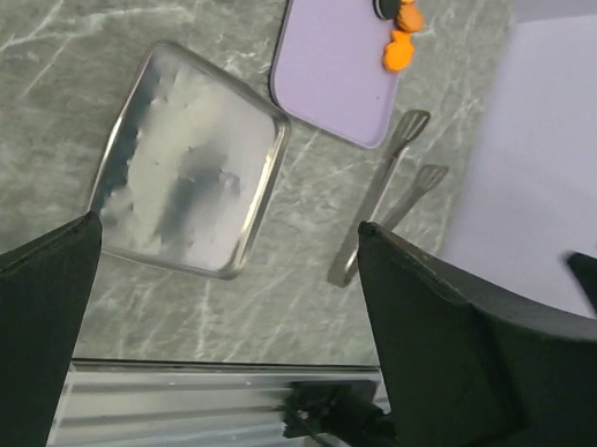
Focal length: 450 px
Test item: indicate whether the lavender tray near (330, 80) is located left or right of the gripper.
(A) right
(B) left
A
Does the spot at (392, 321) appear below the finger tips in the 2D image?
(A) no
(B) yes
B
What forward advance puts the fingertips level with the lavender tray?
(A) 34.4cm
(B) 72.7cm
A
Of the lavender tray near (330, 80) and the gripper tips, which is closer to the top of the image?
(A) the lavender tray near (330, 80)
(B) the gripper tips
A
